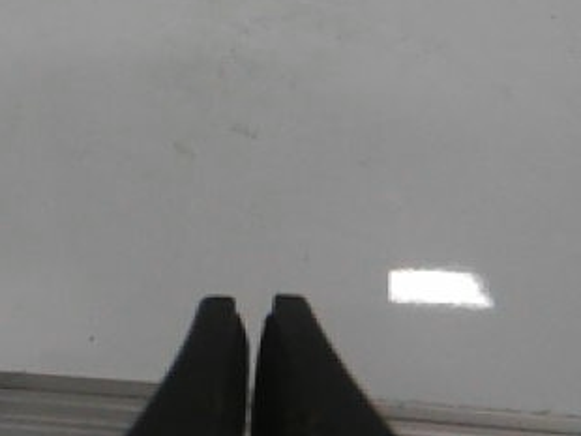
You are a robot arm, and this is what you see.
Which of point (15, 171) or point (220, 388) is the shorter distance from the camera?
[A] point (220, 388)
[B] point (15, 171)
[A] point (220, 388)
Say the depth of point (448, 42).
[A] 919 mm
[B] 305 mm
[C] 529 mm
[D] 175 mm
[D] 175 mm
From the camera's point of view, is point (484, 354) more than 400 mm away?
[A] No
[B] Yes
[A] No
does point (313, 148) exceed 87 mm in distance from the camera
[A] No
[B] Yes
[B] Yes
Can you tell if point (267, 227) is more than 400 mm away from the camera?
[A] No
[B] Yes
[A] No
